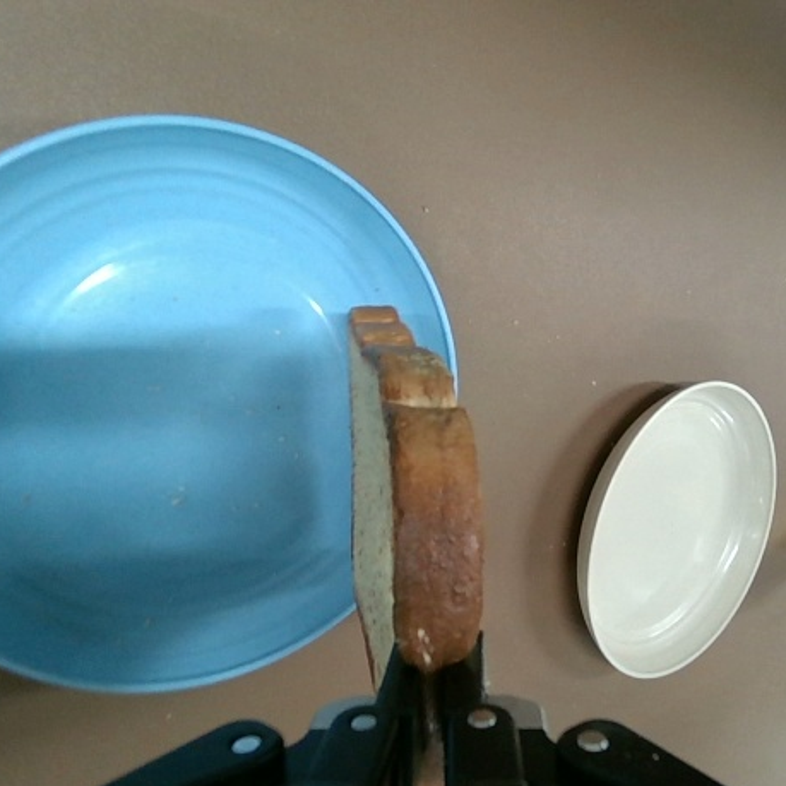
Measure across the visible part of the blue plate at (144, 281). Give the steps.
Real span ≈ 20.4 cm
Edges: (190, 119), (190, 685)
Span in pixels = 685 − 119 = 566 px
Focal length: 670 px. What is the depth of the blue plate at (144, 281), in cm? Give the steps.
Distance from the camera = focal length × real span / span in pixels = 670 × 20.4 / 566 = 24.1 cm
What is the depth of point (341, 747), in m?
0.109
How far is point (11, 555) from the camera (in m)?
0.214
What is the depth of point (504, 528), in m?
0.368
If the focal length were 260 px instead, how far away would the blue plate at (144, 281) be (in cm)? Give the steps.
Distance from the camera = focal length × real span / span in pixels = 260 × 20.4 / 566 = 9.4 cm
